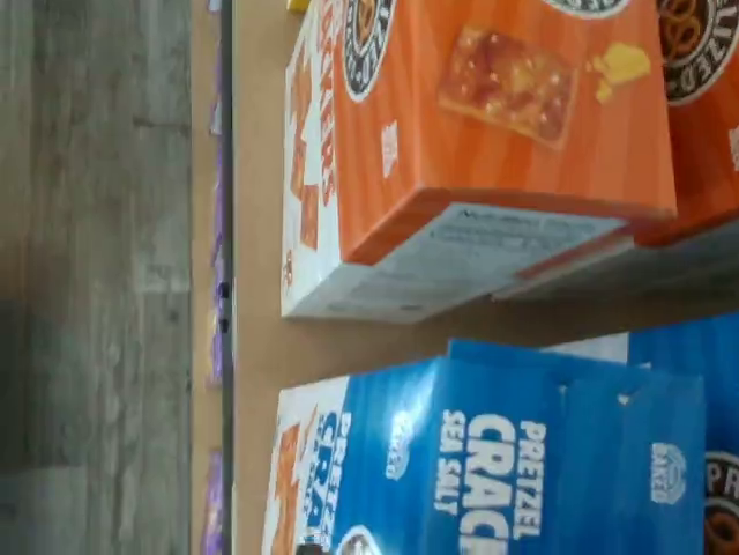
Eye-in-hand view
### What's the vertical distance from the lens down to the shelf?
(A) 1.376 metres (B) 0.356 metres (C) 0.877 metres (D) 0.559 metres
B

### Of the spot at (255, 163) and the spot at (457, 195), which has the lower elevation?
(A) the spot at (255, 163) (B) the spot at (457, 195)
A

